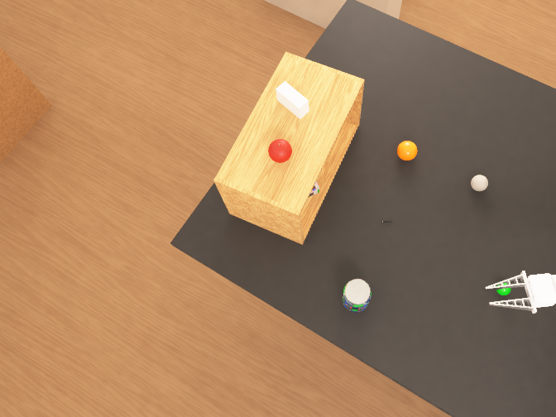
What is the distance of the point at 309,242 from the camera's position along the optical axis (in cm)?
158.6

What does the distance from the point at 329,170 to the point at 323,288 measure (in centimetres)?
38.2

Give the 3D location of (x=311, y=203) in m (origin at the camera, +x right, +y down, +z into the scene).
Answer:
(0.105, -0.014, 1.619)

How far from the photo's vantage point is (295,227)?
4.791ft

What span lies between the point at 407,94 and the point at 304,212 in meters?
0.553

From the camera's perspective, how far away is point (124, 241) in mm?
2640

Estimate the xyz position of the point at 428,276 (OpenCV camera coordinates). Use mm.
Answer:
(447, 202, 1516)

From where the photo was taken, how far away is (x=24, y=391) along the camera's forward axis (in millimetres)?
2413

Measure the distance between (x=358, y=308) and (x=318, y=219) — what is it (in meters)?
0.317

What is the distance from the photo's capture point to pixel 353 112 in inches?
64.87

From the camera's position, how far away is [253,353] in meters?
2.383

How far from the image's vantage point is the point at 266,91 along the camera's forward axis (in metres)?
1.498

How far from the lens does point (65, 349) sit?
2.467 meters

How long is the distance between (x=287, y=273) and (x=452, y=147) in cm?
67.6

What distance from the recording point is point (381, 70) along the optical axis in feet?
5.880

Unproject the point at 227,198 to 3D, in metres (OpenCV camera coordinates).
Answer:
(-0.145, -0.030, 1.501)

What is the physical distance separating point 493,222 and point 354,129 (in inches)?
20.77
